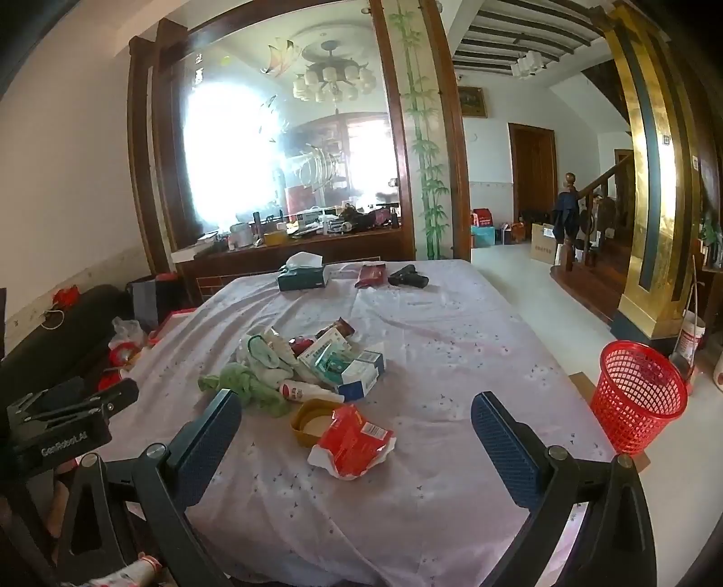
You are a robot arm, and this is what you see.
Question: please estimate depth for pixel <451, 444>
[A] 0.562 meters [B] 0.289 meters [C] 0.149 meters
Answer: [B] 0.289 meters

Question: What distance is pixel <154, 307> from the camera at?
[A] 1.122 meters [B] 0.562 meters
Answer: [A] 1.122 meters

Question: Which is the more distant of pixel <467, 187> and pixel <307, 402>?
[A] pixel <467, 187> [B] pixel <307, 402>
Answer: [A] pixel <467, 187>

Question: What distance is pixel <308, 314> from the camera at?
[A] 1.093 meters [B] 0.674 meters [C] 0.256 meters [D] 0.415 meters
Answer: [B] 0.674 meters

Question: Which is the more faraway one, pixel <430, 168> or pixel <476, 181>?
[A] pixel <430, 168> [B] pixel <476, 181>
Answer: [B] pixel <476, 181>

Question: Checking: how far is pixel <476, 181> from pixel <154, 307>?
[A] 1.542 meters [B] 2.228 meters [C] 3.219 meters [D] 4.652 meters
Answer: [D] 4.652 meters

